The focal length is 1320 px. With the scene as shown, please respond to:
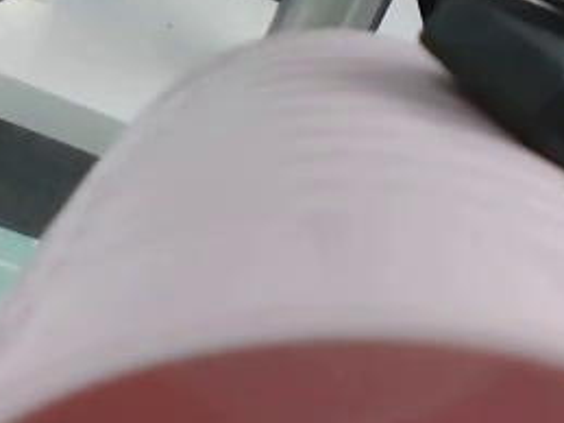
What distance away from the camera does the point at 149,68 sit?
3.380ft

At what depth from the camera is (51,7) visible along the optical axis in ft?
3.443

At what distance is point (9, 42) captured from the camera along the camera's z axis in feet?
3.148

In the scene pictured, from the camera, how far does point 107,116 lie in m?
0.929

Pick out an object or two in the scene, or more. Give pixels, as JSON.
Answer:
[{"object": "cup", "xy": [384, 325]}]

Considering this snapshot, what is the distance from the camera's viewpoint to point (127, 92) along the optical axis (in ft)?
3.192

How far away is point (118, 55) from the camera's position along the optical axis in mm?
1026
